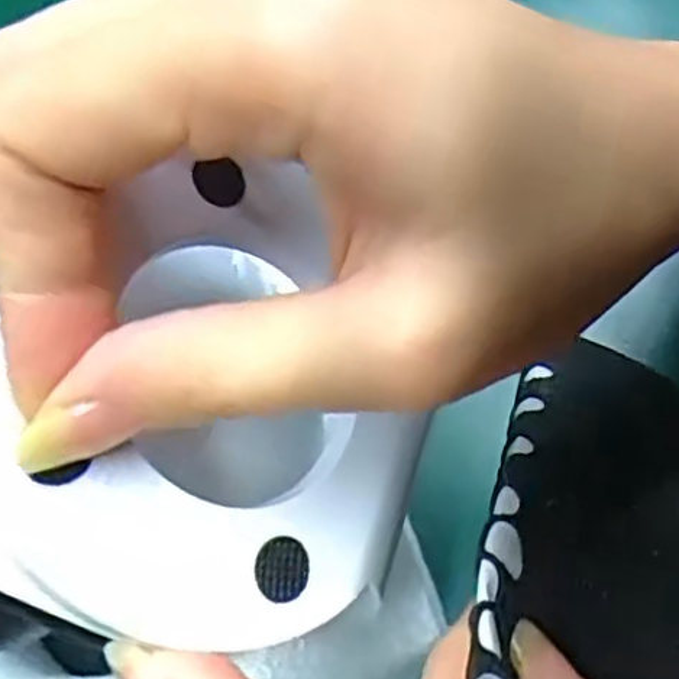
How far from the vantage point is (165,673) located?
0.130 metres

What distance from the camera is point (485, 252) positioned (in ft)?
0.334

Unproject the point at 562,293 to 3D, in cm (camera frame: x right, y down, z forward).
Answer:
(2.9, -0.6, 10.8)

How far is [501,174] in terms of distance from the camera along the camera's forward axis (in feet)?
0.325

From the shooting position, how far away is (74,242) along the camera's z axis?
0.370 feet

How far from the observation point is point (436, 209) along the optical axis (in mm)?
100

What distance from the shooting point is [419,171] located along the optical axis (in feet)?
0.322

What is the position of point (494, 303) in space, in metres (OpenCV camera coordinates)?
(0.019, -0.005, 0.104)

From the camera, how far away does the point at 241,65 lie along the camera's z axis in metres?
0.093

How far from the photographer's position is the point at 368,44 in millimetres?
94

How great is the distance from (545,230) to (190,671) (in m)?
0.078

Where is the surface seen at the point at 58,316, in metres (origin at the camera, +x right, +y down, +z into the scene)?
(-0.033, -0.004, 0.116)

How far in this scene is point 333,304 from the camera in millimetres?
109
